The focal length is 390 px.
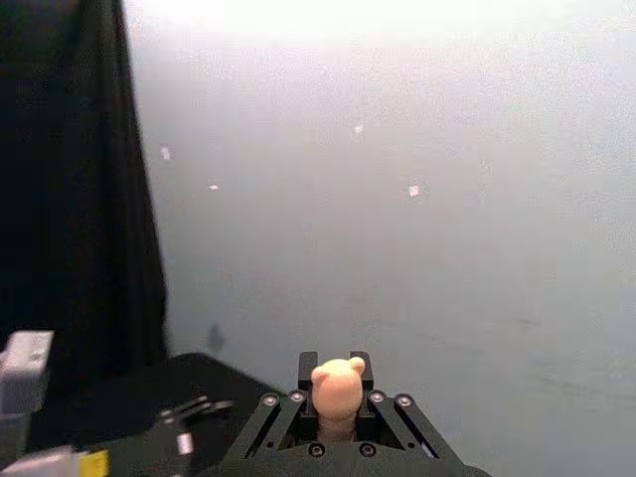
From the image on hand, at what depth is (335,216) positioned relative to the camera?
571mm

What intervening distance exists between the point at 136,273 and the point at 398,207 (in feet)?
2.28

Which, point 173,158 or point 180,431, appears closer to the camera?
point 180,431

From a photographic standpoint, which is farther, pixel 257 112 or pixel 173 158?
pixel 173 158

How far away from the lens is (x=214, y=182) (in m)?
0.77

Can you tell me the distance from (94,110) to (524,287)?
92.9 centimetres

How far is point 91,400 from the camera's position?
70.3 cm

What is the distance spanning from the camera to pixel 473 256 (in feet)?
1.45

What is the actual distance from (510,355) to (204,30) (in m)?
0.73

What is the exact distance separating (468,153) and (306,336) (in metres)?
0.38

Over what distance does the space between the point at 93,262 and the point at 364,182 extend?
27.64 inches

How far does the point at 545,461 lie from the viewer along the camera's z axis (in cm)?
41.8

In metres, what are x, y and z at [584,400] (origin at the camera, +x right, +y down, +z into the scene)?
(0.268, 0.161, 0.385)

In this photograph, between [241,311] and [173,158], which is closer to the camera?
[241,311]

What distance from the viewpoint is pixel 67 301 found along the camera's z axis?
0.87 metres

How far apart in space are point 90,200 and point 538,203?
893 mm

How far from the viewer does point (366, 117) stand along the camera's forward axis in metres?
0.51

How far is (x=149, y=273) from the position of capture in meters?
0.95

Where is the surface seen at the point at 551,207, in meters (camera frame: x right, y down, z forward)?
(0.232, -0.031, 0.382)

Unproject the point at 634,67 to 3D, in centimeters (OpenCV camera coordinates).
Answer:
(26.8, -14.4, 32.6)

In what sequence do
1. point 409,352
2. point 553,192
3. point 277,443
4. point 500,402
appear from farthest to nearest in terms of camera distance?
1. point 409,352
2. point 500,402
3. point 553,192
4. point 277,443

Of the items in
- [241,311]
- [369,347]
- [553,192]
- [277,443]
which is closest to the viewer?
[277,443]

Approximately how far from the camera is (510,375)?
1.414ft
